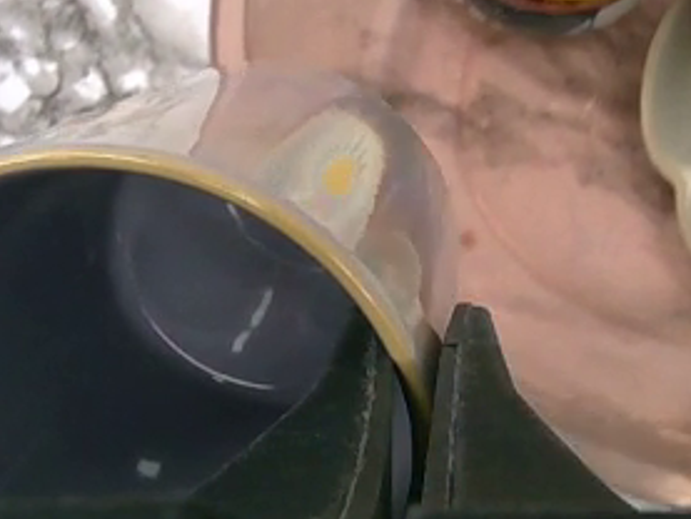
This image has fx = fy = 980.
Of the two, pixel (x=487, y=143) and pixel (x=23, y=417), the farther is pixel (x=487, y=143).
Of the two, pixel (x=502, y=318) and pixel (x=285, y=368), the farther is pixel (x=502, y=318).
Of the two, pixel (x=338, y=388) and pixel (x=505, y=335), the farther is pixel (x=505, y=335).
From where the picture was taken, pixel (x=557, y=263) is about 46.2cm away.
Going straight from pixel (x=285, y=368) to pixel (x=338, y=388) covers 9.1cm.
